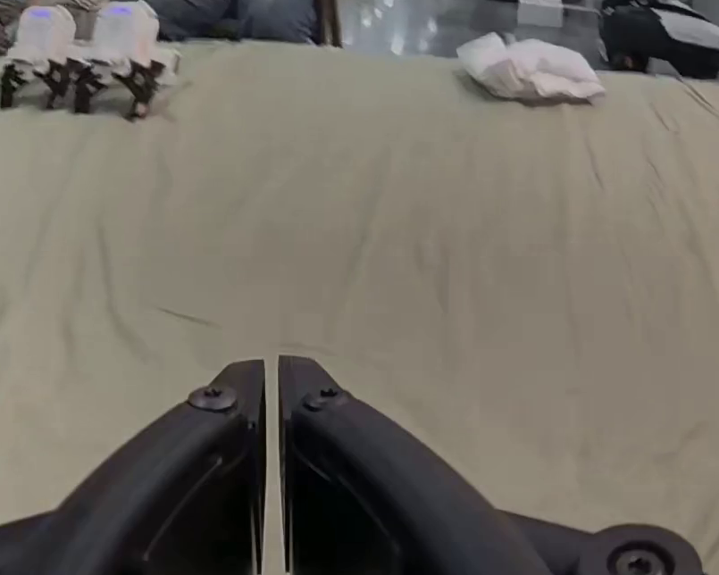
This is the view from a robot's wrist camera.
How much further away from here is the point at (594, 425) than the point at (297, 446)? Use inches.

Approx. 10.2 in.

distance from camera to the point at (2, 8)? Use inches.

Approx. 51.4 in.

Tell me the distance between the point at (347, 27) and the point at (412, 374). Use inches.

Approx. 125.7 in.

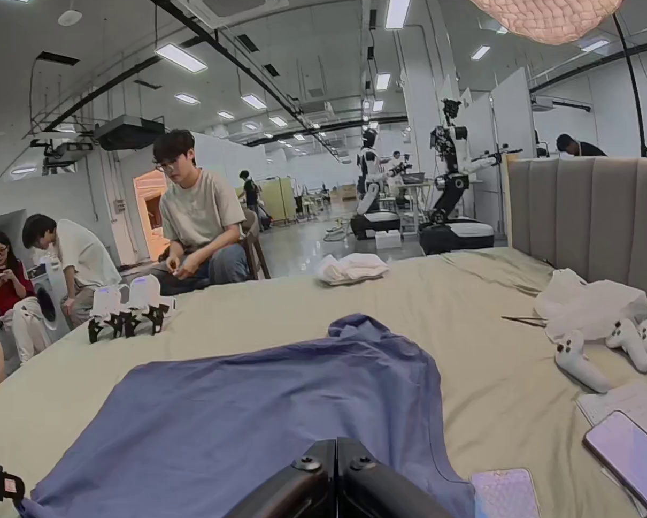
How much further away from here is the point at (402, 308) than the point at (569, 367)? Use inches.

Approx. 14.4 in.

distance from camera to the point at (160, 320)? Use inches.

Approx. 35.2 in.

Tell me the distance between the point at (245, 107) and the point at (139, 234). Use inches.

Approx. 166.0 in.

